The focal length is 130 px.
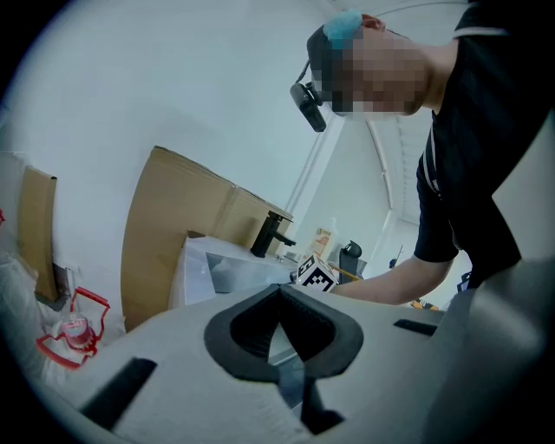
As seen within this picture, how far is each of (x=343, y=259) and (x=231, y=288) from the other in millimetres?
1268

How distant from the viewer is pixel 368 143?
145.3cm

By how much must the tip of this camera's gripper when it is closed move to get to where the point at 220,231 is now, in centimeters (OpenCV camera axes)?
(-21.7, -1.3, 34.5)

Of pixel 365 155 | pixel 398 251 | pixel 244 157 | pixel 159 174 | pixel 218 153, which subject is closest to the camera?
pixel 159 174

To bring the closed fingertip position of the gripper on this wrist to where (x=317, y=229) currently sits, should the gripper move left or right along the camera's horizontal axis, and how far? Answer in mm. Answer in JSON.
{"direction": "right", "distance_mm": 166}

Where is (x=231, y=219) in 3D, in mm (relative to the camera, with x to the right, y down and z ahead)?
(-173, -1, 469)

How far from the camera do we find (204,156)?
376 millimetres

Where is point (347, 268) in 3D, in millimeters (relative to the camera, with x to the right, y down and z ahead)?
(766, 535, 1294)

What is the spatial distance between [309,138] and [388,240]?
4.23m

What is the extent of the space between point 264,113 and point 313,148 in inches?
12.66

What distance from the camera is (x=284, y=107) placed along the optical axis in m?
0.48

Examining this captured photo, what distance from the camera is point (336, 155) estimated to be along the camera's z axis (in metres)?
1.11

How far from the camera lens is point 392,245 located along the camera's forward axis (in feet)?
10.21

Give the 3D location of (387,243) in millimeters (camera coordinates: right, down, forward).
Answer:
(3257, 694, 3197)

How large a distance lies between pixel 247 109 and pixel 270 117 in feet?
0.34

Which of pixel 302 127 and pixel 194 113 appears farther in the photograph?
pixel 302 127

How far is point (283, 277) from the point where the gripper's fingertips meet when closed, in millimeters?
432

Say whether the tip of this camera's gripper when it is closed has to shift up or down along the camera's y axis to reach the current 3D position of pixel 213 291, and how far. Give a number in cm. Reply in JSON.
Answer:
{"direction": "down", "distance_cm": 7.1}

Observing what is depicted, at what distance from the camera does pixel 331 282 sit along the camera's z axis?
0.25 meters

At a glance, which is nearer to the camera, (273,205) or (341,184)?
(273,205)

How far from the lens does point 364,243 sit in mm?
2268

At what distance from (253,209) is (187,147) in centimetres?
32.0

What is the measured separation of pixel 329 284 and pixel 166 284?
0.56m

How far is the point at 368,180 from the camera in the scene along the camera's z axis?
1691mm

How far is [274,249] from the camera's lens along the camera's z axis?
61.8cm

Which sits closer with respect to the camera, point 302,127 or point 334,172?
point 302,127

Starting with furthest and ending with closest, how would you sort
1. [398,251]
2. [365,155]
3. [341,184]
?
[398,251] → [365,155] → [341,184]
